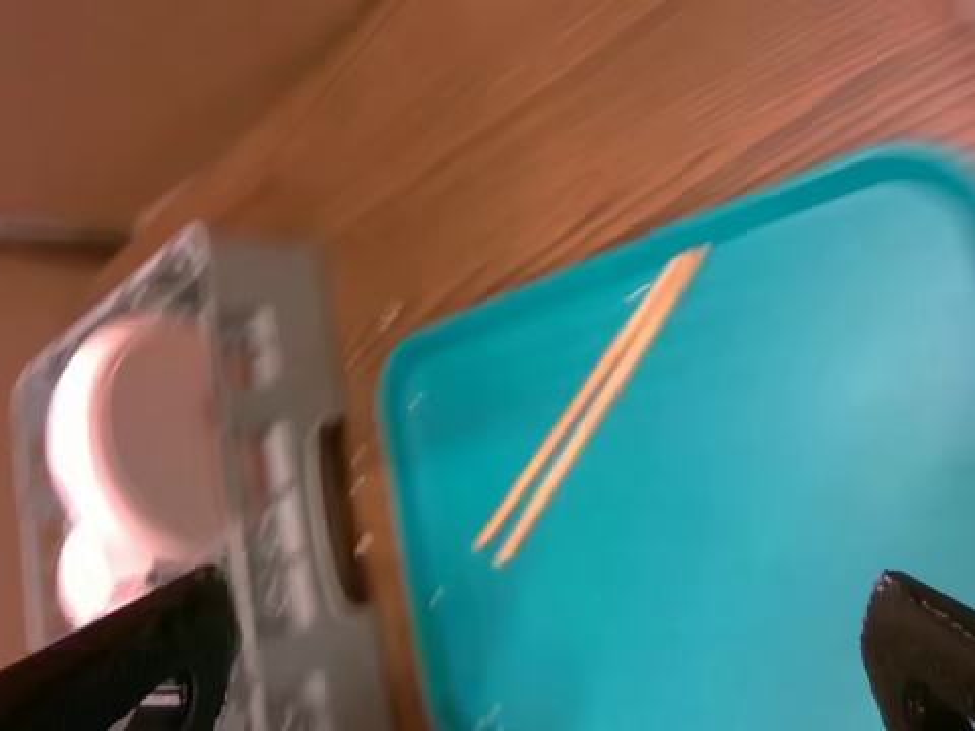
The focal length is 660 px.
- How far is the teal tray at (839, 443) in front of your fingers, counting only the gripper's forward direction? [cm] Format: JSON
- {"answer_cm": 20.6}
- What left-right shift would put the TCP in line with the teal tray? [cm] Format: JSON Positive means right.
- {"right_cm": 14.2}
